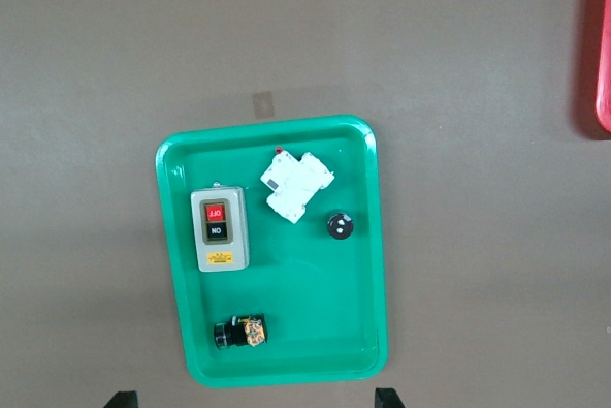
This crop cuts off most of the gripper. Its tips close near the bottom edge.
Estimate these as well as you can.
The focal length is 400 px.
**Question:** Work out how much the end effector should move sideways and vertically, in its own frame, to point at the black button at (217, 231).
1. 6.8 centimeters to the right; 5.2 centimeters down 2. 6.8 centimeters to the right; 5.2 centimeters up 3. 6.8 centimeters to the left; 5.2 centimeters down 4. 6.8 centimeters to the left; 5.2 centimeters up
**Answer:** 4.

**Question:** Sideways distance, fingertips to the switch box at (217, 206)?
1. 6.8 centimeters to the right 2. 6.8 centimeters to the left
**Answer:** 2.

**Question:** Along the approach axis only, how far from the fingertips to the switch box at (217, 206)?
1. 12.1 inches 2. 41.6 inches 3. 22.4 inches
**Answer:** 1.

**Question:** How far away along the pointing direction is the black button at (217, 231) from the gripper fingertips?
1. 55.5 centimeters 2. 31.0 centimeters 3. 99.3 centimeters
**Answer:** 2.

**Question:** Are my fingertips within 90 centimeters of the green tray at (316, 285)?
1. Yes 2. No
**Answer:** 1.

